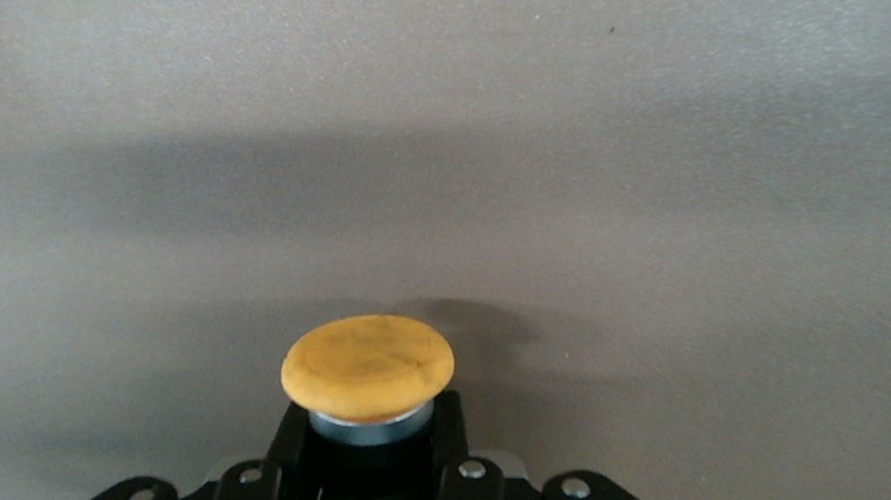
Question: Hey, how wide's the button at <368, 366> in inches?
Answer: It measures about 1.6 in.

